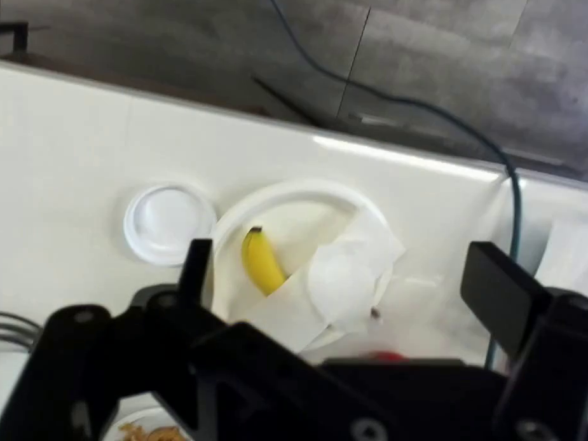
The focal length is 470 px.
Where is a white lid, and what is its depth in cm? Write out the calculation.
Location: (168, 214)
Edges: (134, 252), (197, 192)
Size in pixels = sqrt((197 - 134)^2 + (252 - 192)^2) = 87 px
True size: about 8.6 cm
Distance from the camera = focal length * true size / size in pixels = 470 * 8.6 / 87 = 46.5 cm
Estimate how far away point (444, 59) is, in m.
1.314
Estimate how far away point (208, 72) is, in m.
1.256
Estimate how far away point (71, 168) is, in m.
0.434
